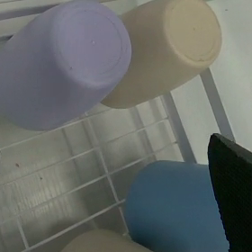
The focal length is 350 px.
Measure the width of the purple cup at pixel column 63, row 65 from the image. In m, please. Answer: 0.060 m
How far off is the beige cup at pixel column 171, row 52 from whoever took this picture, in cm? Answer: 22.3 cm
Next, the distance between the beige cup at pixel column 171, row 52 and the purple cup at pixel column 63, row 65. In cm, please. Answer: 7.5 cm
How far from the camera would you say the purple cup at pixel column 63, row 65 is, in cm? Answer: 18.4 cm
